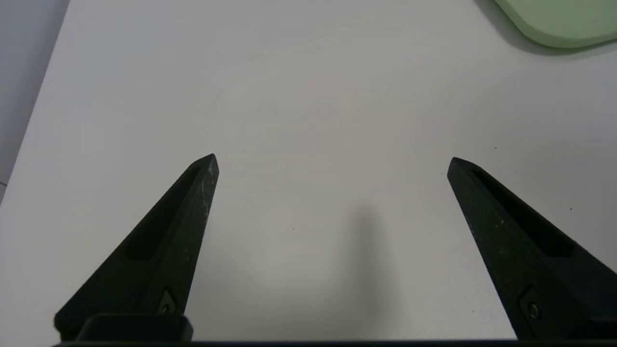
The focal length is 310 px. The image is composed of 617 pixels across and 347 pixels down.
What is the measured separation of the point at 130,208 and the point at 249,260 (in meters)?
0.101

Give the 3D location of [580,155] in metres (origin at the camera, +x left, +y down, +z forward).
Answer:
(-0.164, -0.012, 0.185)

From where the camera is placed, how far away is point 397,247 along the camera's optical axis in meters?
0.177

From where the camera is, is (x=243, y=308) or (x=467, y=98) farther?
(x=467, y=98)

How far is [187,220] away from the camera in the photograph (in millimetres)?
91

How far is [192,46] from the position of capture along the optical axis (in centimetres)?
29.8

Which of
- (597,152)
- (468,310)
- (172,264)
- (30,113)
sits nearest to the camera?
(172,264)

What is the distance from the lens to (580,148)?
187 mm

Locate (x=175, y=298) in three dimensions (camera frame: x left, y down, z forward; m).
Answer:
(0.035, 0.032, 0.080)

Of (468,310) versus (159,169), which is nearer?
(468,310)

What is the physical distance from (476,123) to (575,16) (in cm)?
12.5

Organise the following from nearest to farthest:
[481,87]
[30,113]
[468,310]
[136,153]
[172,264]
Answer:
[172,264]
[468,310]
[481,87]
[136,153]
[30,113]

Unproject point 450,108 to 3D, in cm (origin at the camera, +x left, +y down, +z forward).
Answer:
(-10.0, -4.7, 21.6)

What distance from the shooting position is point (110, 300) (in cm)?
6.4

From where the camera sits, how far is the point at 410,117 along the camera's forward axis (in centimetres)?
21.8

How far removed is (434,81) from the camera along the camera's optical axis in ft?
0.752

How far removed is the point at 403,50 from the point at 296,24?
10.3cm

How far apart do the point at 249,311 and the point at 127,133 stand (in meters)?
0.181

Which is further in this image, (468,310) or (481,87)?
(481,87)

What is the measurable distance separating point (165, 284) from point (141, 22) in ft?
1.150

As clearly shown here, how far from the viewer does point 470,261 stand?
0.168 m

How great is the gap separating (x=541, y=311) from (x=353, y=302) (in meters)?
0.106

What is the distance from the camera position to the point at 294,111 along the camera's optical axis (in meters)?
0.238
